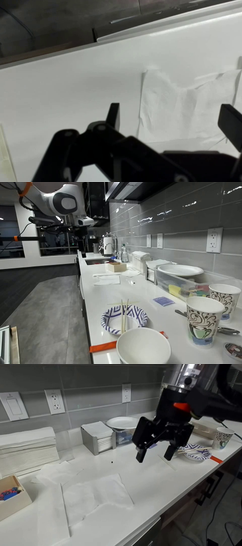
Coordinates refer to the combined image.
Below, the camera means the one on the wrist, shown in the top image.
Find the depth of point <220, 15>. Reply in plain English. The depth of point <220, 15> is 355 mm.
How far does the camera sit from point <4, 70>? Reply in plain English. From the lens, point <4, 70> is about 331 mm away.
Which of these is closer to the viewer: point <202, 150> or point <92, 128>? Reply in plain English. From the camera's viewpoint, the closer of point <202, 150> and point <92, 128> is point <92, 128>.
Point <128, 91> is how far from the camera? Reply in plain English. The estimated depth of point <128, 91> from the camera is 382 mm.
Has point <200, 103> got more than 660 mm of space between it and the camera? Nope.
